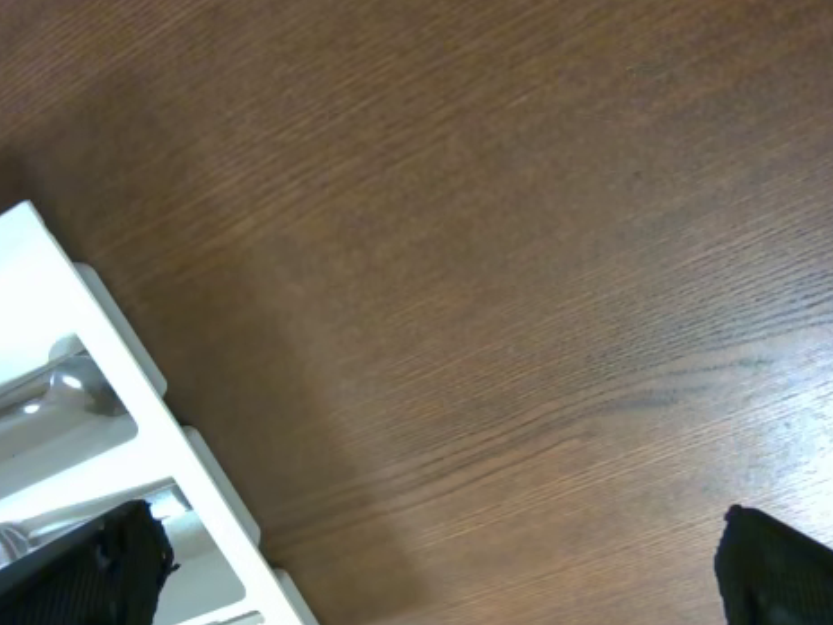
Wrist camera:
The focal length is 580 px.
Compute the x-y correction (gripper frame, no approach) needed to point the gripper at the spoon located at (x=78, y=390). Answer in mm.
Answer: left 216 millimeters / down 111 millimeters
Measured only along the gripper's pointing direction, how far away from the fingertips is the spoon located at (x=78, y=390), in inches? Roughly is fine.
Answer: ~9 inches
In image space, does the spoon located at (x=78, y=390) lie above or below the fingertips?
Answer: above
